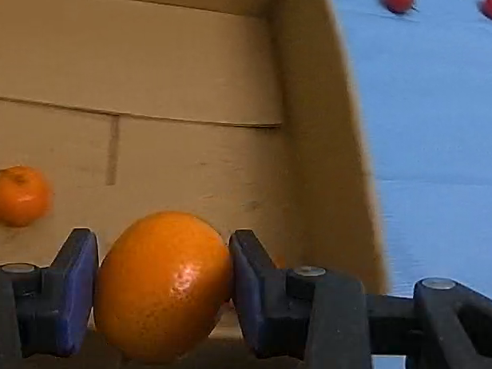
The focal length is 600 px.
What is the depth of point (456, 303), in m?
0.088
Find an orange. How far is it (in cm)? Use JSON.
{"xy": [163, 284], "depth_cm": 12.7}
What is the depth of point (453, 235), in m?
0.440
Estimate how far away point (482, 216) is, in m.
0.454
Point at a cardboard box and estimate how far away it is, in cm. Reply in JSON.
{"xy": [158, 57], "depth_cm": 49.1}
